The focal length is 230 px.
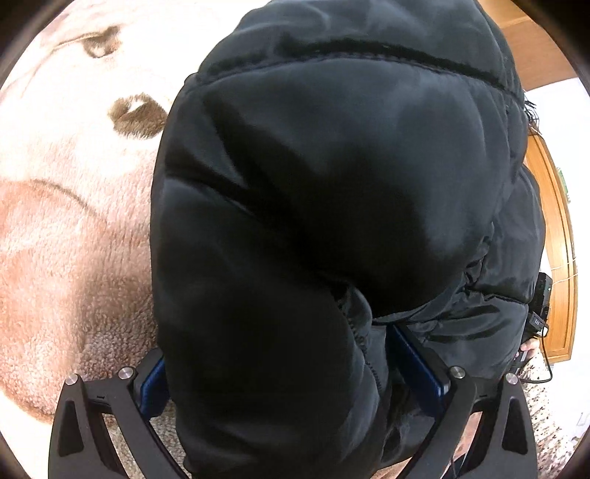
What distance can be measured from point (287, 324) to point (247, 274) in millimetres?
17

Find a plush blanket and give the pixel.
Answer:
(67, 258)

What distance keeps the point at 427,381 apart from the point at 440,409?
1.5 cm

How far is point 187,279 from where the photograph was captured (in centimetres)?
6.0

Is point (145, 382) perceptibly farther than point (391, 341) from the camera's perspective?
No

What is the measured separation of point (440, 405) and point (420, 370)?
21mm

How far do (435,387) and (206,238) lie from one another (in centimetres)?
8.9

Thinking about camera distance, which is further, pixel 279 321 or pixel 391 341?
pixel 391 341

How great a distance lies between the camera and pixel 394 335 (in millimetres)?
96

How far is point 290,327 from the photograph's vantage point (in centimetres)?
6.0

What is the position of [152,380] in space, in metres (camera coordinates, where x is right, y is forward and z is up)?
(-0.051, 0.062, -0.045)

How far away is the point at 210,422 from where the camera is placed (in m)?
0.05

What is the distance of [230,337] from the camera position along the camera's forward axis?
0.192 feet

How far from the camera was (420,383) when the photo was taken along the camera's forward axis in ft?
0.23

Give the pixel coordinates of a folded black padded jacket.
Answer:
(324, 206)

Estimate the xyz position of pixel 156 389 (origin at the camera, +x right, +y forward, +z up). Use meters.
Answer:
(-0.051, 0.064, -0.050)

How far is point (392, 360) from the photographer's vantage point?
0.311 feet

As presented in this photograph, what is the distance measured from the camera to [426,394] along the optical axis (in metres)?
0.06
